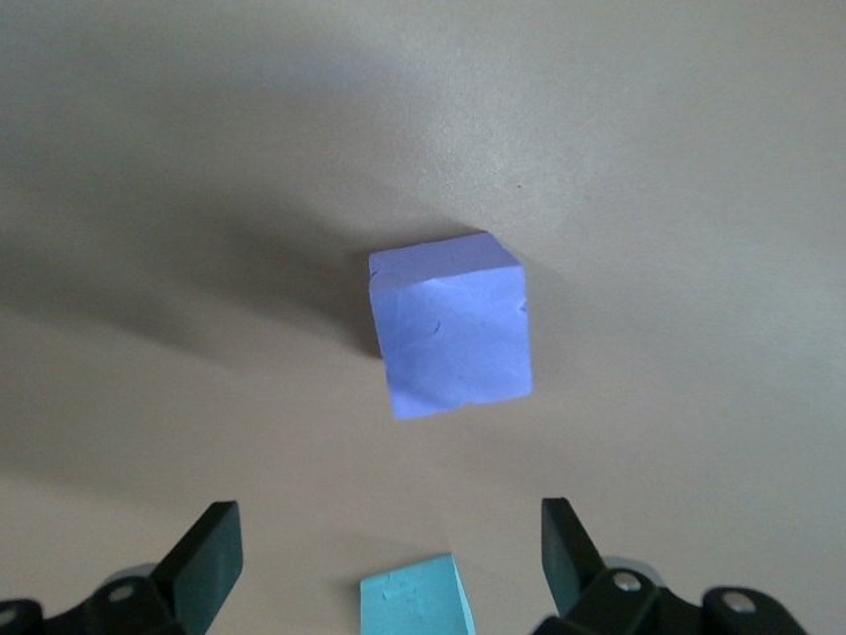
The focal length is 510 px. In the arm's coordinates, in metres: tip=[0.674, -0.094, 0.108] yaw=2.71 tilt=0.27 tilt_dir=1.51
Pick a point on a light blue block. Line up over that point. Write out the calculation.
Light blue block: pixel (447, 298)
Going straight down, the gripper lands at: (380, 358)
Offset right in the image ≈ 0.027 m
Offset up in the image ≈ 0.050 m
Image right, in the arm's axes = (cos(yaw), sin(yaw)) = (cos(2.71), sin(2.71)) = (-0.908, 0.418)
Image up, in the arm's axes = (-sin(yaw), cos(yaw)) = (-0.418, -0.908)
Move = offset right × image right + offset up × image up = 0.027 × (-0.908, 0.418) + 0.050 × (-0.418, -0.908) = (-0.045, -0.034) m
Goal = tip + move = (0.674, -0.094) + (-0.045, -0.034) = (0.629, -0.128) m
Distance to move = √((-0.045)² + (-0.034)²) = 0.056 m
Lined up already (within 0.02 m)? 0.056 ≥ 0.02, so no
